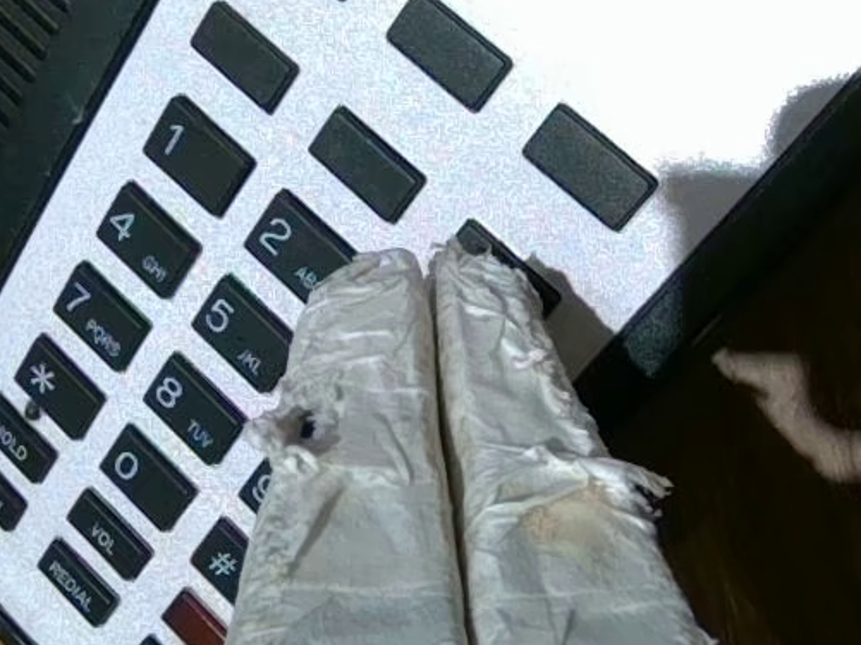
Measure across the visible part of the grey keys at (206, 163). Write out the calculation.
Real size: about 1.6 cm
Edge pixels: (159, 120), (238, 192)
Apparent size = sqrt((238 - 159)^2 + (192 - 120)^2) = 107 px
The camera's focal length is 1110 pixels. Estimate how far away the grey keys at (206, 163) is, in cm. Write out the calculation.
Depth = focal length * real size / apparent size = 1110 * 1.6 / 107 = 16.6 cm
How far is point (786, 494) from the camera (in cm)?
16.8
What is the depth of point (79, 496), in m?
0.179
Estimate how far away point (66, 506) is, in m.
0.181
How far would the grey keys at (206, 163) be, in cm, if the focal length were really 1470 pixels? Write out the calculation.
Depth = focal length * real size / apparent size = 1470 * 1.6 / 107 = 22.0 cm
